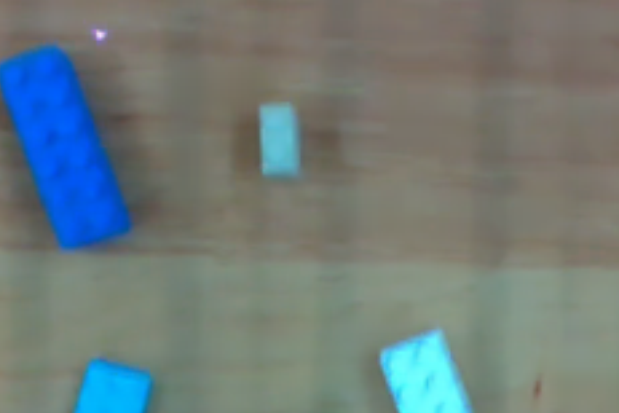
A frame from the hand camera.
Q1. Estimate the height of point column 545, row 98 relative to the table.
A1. 0.000 m.

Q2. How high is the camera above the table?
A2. 0.315 m.

